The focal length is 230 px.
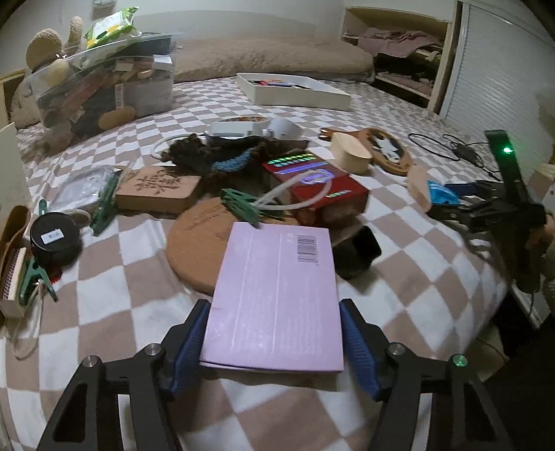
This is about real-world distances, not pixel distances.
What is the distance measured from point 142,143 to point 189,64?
73.7 cm

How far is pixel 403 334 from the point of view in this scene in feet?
0.370

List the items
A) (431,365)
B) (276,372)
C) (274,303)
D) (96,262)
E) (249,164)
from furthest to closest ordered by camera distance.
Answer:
1. (249,164)
2. (96,262)
3. (274,303)
4. (276,372)
5. (431,365)

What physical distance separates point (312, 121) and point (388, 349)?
447mm

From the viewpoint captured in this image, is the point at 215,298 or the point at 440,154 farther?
the point at 440,154

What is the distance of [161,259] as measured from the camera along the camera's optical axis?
13.9cm

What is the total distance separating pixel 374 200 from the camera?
22.2 cm

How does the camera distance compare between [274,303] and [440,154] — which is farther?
[440,154]

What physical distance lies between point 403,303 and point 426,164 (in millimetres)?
335

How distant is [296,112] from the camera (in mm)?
483

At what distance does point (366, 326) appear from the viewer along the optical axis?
84mm

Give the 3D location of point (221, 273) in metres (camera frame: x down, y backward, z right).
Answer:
(0.026, -0.120, -0.030)

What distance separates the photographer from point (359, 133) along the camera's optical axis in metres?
0.310

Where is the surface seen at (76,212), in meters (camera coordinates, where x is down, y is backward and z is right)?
(-0.016, -0.147, -0.176)

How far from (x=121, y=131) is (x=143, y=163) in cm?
21.0

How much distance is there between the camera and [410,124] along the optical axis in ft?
2.016

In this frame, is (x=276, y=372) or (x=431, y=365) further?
(x=276, y=372)

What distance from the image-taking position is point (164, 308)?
11.1 cm

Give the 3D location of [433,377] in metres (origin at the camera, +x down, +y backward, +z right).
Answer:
(0.051, -0.053, 0.056)

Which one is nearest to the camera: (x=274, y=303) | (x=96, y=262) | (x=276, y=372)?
(x=276, y=372)

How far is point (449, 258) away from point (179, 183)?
0.251 m

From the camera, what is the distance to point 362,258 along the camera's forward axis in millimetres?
139

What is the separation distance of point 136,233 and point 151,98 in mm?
441
